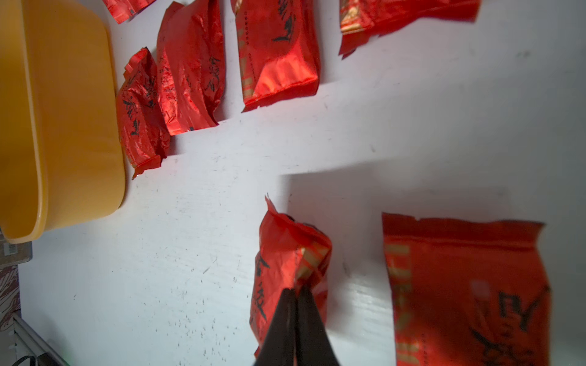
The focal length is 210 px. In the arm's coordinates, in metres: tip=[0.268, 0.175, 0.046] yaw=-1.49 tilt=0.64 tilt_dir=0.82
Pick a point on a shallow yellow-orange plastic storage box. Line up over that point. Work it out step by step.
Shallow yellow-orange plastic storage box: at (62, 165)
Where the gripper would land: (321, 267)
Error right in the picture ≈ -0.219 m
Error up in the picture ≈ 0.061 m
Picture right, in the arm's axes = (cos(yaw), sin(yaw)) = (cos(-1.49), sin(-1.49)) = (0.081, -0.997)
Picture up, in the arm's axes = (-sin(yaw), cos(yaw)) = (0.997, 0.081)
Move = error right * picture right + error up * picture up = -0.219 * (0.081, -0.997) + 0.061 * (0.997, 0.081) = (0.043, 0.223) m
Goal = tip + move = (0.268, 0.175) + (0.043, 0.223) = (0.311, 0.398) m
Length of the move = sqrt(0.043^2 + 0.223^2) = 0.227 m
Lined up before the move (within 0.02 m)? 0.227 >= 0.02, so no
